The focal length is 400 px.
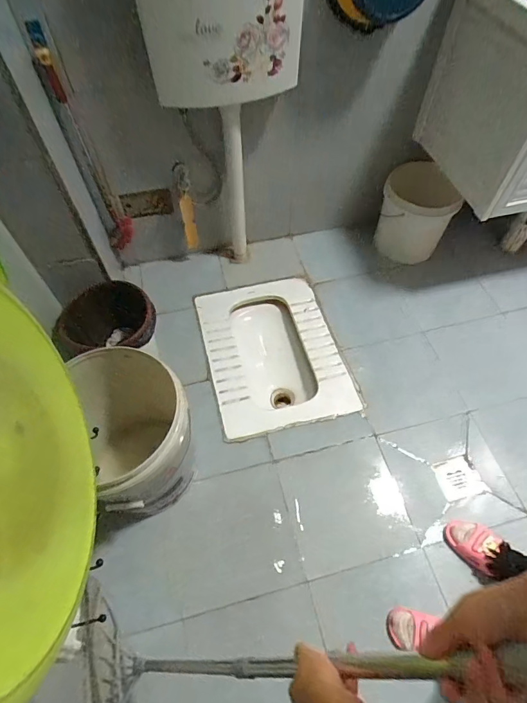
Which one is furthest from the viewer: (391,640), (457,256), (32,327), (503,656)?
(457,256)

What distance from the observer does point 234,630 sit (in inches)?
36.00

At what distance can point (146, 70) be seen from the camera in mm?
930

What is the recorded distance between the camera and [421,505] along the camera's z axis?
1.069 metres

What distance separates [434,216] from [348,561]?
111.3cm

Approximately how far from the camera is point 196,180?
1.226 metres

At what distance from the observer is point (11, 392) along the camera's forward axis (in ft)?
1.133

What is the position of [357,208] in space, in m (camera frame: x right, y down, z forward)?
(0.372, -0.568, 1.577)

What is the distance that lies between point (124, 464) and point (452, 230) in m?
1.347

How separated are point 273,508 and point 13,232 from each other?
3.227ft

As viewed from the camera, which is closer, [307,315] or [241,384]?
[241,384]

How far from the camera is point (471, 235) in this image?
1.457m

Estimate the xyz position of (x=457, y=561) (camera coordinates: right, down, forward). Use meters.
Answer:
(0.485, 0.525, 0.989)

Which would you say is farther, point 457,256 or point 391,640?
point 457,256

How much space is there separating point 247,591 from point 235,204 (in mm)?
1144

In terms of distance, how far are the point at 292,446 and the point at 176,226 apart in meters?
0.833

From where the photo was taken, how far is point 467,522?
1038 mm

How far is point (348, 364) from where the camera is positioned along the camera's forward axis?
1.295 meters

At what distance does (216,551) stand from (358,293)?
93.0 centimetres

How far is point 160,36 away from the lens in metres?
0.858

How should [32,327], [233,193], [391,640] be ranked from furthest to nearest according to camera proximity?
[233,193] > [391,640] > [32,327]

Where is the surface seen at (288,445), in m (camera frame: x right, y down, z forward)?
(0.071, 0.271, 1.143)

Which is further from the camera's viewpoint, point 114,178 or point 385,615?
point 114,178
